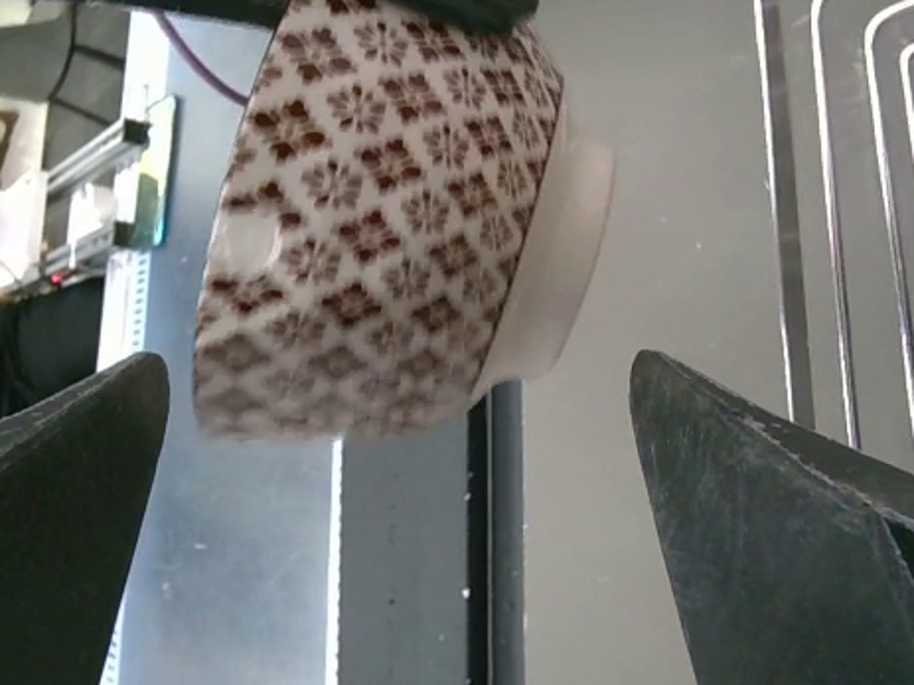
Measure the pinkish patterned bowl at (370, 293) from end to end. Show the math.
Actual size ≈ 7.1 cm
Opposite edges: (362, 430), (453, 30)
Size in the image = √((453 − 362)² + (430 − 30)²) = 410 px
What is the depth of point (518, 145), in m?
0.127
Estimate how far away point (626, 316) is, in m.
0.385
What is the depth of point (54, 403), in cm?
11.3
